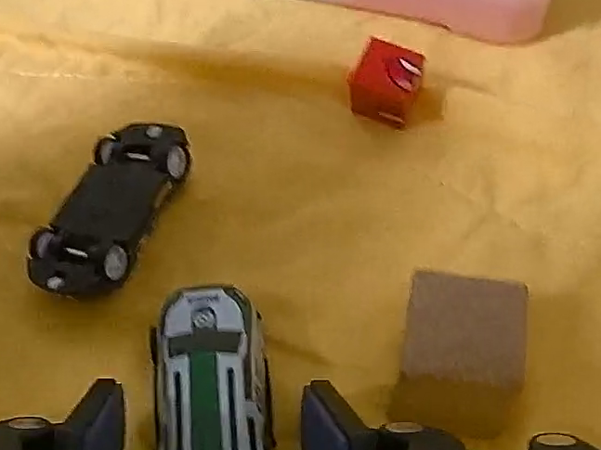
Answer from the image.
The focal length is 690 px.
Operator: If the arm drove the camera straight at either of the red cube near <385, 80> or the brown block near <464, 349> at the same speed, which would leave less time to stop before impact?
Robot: the brown block
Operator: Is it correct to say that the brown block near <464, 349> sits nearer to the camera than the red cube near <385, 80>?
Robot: yes
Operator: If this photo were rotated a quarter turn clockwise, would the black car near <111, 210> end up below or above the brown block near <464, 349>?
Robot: above
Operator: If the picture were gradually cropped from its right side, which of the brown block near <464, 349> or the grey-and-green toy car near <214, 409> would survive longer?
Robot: the grey-and-green toy car
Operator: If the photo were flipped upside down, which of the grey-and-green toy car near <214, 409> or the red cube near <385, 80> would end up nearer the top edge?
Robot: the grey-and-green toy car
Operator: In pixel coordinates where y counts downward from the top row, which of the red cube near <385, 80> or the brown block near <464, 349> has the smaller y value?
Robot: the red cube
